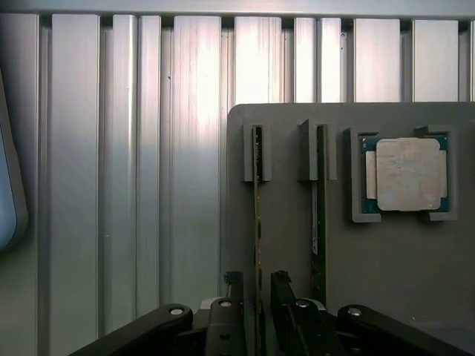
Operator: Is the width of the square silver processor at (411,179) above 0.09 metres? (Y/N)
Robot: N.
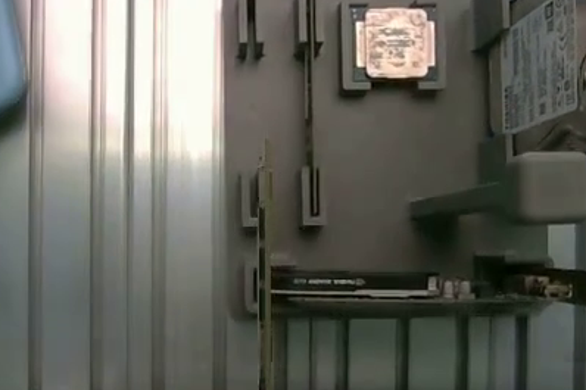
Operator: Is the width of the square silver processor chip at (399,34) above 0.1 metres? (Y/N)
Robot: N.
